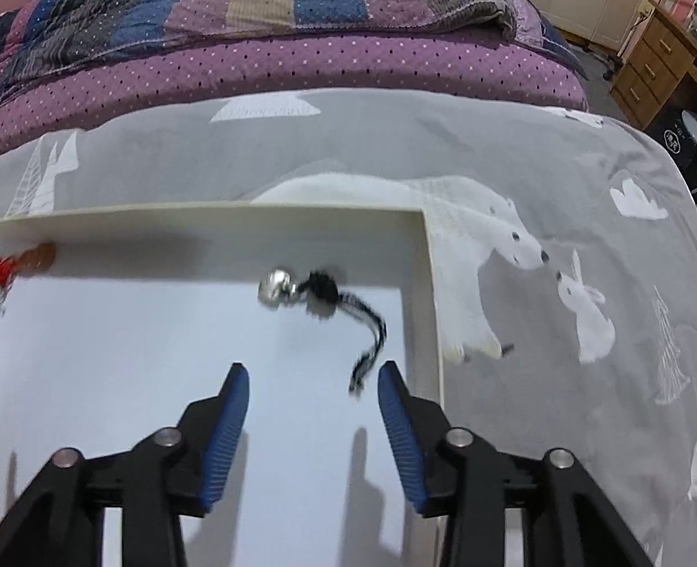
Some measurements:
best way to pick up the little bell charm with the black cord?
Grip it gently by the bell
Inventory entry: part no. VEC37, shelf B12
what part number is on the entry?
VEC37
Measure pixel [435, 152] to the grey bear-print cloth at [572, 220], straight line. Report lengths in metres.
The Euclidean distance from pixel [435, 152] to the grey bear-print cloth at [572, 220] measures 0.099m.
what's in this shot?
A gripper with two blue-padded fingers is over a shallow white box holding a small silver bell on a dark cord, with a reddish item at the left, all on grey animal-print bedding.
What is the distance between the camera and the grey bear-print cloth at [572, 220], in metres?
The picture puts the grey bear-print cloth at [572, 220] at a depth of 0.194m.
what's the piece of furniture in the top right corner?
A wooden chest of drawers
